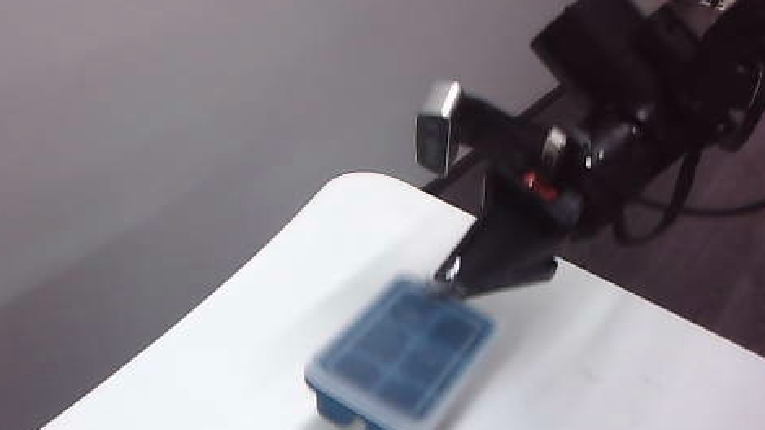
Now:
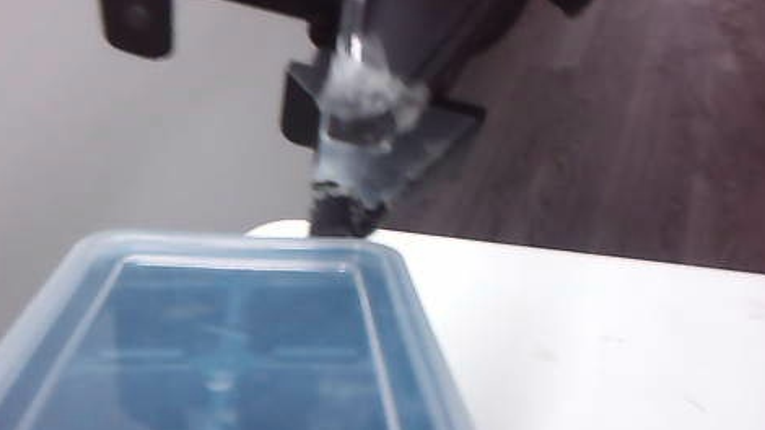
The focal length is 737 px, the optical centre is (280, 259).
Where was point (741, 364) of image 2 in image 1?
out of view
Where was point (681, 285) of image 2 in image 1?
[729, 358]
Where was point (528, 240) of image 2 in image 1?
hidden
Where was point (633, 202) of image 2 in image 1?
[676, 278]
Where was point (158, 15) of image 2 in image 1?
moved
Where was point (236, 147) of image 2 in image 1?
[333, 93]
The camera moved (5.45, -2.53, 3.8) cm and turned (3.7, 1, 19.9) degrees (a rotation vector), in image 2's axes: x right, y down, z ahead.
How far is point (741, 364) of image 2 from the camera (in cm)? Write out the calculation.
Match in image 1: out of view, so can't triangulate
Estimated depth ≈ 44.1 cm
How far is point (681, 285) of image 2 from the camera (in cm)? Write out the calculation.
Match in image 1: (729, 358)
Lens distortion: small
With the camera's turn undone = (729, 358) rotated by (-3.7, -1, -19.9) degrees = (728, 248)
Parallax in x = 728 - 681 = 47 px
Pixels from centre = 728 - 280 = 448 px
Depth = (focal length × move right - pixels from centre × move ahead) / parallax = (737 × 5.45 - 448 × 3.8) / 47 = (4016.65 - 1702.4) / 47 = 2314.25 / 47 = 49.2 cm
